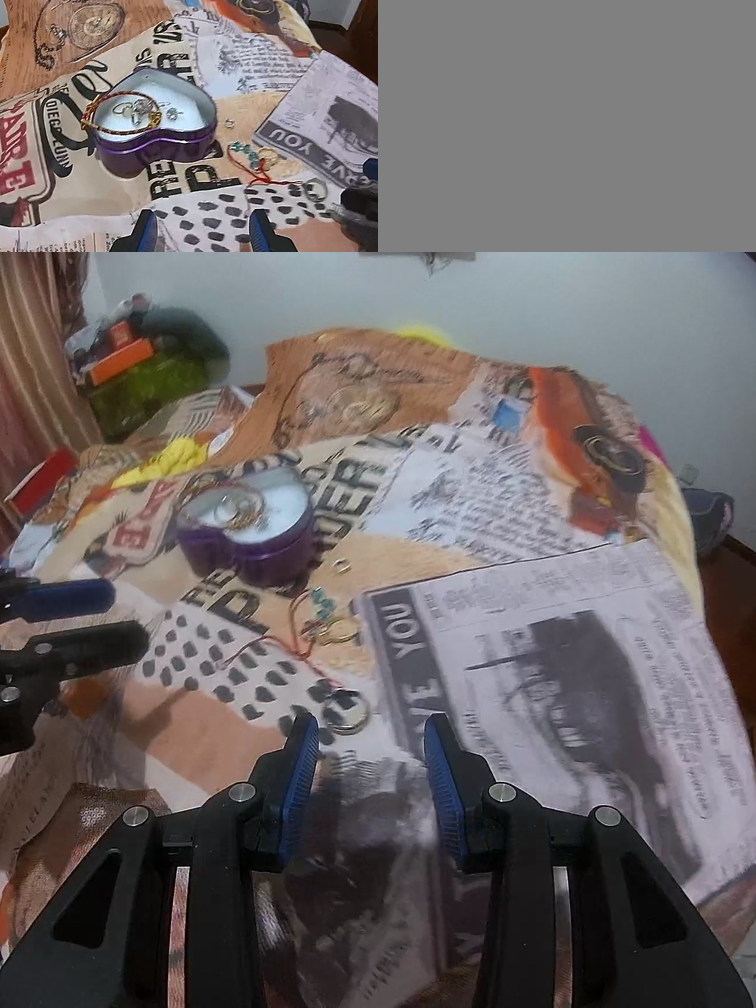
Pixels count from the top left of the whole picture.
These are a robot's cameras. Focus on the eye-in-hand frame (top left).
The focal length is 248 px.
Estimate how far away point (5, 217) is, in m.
0.15
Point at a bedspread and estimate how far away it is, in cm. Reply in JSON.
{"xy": [44, 250], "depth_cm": 14.2}
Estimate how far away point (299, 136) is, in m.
0.23
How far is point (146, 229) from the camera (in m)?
0.11
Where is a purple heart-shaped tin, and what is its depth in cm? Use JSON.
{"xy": [154, 132], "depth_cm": 17.8}
